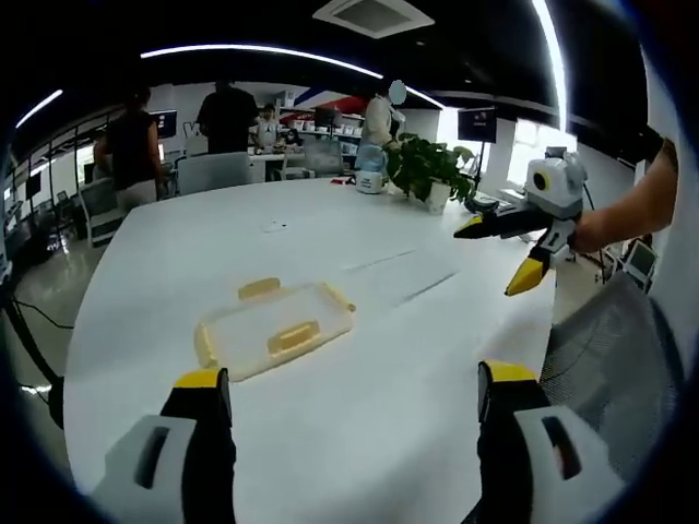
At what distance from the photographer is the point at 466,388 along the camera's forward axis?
8.07 inches

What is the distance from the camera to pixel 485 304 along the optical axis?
0.344 meters

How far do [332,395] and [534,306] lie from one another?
15.95 inches

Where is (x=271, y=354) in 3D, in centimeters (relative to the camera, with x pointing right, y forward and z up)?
(-8.3, 20.8, -9.3)

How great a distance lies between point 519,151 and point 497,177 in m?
0.933

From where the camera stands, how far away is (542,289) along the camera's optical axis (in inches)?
15.75

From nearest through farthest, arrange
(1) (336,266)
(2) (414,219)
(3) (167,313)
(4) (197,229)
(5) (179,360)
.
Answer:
(5) (179,360), (3) (167,313), (1) (336,266), (4) (197,229), (2) (414,219)

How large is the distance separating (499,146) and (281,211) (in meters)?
5.885

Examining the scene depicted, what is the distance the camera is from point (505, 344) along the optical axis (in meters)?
0.262

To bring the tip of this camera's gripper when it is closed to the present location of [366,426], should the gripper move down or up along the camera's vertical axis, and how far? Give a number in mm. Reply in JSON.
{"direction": "down", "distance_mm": 97}

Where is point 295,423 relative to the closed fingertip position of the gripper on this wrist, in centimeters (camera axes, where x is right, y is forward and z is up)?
(-4.9, 3.9, -9.2)

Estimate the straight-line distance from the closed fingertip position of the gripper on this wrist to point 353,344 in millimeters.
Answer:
140

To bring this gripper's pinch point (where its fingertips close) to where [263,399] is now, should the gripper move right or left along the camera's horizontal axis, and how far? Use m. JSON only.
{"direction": "left", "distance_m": 0.083}

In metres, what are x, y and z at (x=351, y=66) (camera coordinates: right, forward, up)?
(-0.057, 3.184, 3.672)

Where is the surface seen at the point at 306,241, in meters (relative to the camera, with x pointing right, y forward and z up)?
(-0.101, 0.481, 0.042)

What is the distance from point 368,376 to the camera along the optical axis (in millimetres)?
219

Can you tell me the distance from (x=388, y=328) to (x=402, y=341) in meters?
0.027

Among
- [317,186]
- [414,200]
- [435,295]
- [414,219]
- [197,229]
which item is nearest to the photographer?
[435,295]

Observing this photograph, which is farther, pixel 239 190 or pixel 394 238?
pixel 239 190

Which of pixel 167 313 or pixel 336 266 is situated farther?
pixel 336 266

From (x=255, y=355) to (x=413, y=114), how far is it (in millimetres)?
7128

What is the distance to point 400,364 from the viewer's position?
0.235 meters

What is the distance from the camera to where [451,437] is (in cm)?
15.4

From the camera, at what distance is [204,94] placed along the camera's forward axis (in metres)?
2.846

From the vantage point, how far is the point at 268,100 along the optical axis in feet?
12.656

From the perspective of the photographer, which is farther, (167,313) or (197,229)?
(197,229)

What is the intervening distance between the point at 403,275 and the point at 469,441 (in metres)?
0.293
